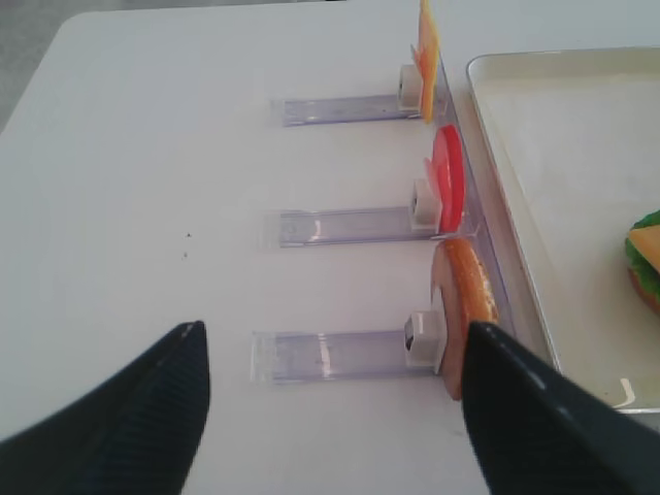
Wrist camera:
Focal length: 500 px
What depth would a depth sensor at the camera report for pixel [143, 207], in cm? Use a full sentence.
The camera is separated from pixel [143, 207] by 45 cm.

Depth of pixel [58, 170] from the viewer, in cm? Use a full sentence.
The range from the camera to pixel [58, 170] is 48 cm.

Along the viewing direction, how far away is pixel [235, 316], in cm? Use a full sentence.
From where the picture was taken, pixel [235, 316] is about 38 cm away.

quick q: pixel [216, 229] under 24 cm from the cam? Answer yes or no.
no

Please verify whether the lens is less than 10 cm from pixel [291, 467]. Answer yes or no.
no

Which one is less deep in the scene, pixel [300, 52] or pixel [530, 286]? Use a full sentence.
When pixel [300, 52] and pixel [530, 286] are compared by distance to the camera, the closer is pixel [530, 286].

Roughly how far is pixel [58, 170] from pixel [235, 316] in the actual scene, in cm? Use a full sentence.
Between pixel [58, 170] and pixel [235, 316], the distance is 24 cm.

